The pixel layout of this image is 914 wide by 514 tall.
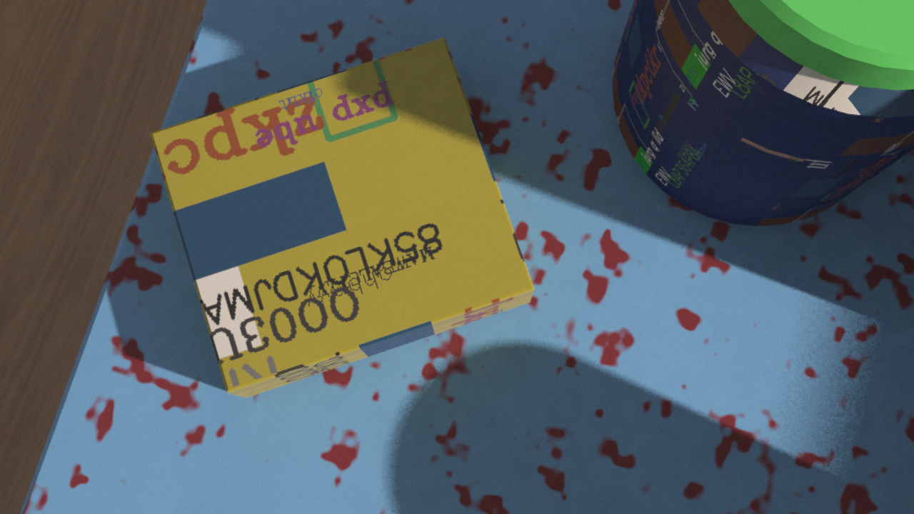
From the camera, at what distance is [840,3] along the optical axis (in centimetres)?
21.0

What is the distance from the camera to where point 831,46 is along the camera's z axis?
210 mm

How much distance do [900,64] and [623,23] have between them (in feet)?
0.484

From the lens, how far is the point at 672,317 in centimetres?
33.1

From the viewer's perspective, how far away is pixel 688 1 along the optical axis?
0.235m

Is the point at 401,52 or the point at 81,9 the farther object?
the point at 81,9

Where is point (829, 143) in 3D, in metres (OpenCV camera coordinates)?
(0.082, -0.025, 0.246)

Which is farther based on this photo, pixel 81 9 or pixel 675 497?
pixel 81 9

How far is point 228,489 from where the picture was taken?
1.063ft

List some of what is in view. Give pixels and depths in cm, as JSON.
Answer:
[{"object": "box", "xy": [340, 218], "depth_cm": 31.1}]

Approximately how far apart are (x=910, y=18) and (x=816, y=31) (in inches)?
0.70

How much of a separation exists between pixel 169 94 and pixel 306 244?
73.4cm

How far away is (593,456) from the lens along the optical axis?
0.324m

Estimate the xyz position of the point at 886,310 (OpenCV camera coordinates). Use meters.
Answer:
(0.127, 0.016, 0.331)

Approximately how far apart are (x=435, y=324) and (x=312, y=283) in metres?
0.036

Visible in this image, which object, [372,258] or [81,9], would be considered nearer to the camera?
[372,258]

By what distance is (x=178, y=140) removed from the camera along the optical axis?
31.5cm

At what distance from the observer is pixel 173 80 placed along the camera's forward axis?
1.000 m
